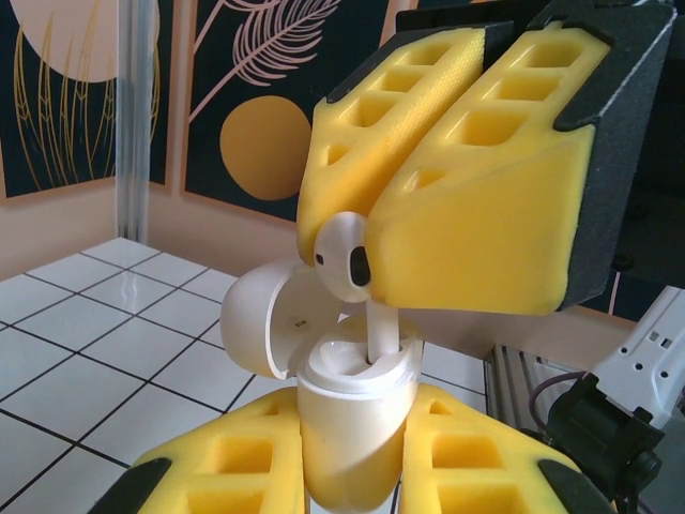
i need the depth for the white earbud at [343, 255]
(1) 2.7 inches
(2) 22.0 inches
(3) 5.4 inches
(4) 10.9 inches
(1) 2.7 inches
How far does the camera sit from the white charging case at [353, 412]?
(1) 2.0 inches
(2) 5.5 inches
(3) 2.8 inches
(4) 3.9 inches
(3) 2.8 inches
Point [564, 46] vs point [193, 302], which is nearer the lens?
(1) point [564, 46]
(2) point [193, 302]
(1) point [564, 46]
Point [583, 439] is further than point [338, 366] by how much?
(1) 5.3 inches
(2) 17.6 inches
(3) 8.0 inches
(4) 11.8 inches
(4) 11.8 inches
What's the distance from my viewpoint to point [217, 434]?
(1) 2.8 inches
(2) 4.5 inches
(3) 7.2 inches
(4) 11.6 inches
(1) 2.8 inches
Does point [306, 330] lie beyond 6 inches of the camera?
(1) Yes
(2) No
(2) No
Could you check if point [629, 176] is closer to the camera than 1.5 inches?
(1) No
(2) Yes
(1) No
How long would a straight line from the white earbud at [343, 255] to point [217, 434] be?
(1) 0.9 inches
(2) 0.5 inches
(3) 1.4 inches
(3) 1.4 inches
